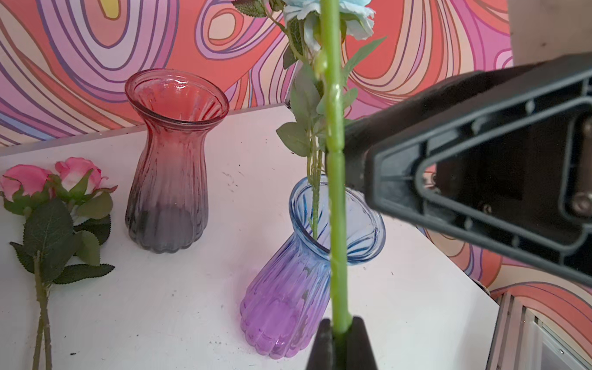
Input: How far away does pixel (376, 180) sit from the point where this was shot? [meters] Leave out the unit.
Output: 0.074
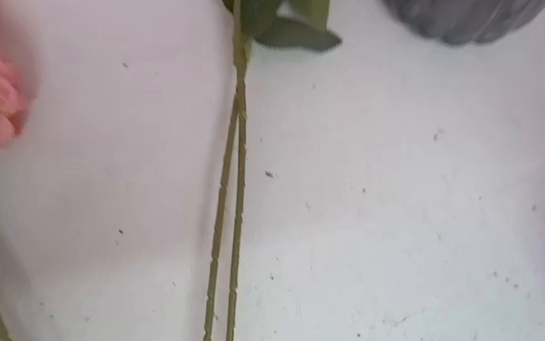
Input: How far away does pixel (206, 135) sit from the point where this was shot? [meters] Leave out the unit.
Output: 0.251
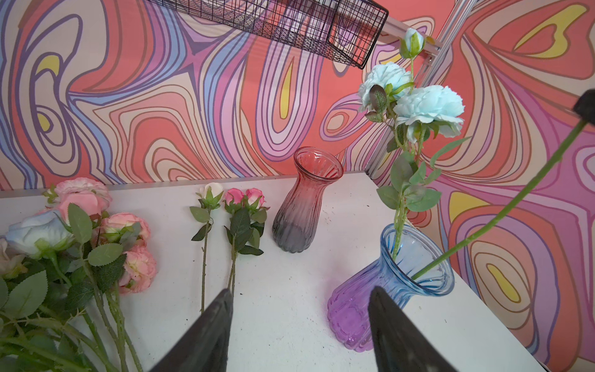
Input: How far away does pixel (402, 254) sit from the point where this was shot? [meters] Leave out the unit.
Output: 0.321
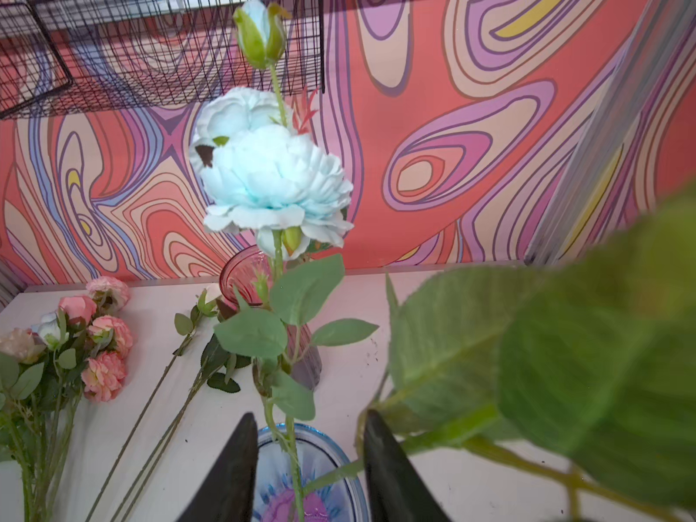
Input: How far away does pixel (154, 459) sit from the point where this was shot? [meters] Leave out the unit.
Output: 0.367
